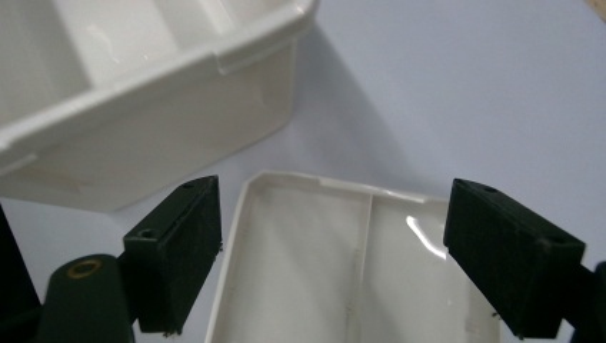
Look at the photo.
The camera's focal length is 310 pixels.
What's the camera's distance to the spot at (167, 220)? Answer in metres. 0.071
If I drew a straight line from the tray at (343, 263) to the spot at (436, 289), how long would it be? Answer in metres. 0.067
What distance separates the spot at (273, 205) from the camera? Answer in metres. 0.228
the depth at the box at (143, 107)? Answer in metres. 0.137
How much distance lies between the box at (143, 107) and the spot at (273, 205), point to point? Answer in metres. 0.116
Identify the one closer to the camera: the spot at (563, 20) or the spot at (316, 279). spot at (316, 279)
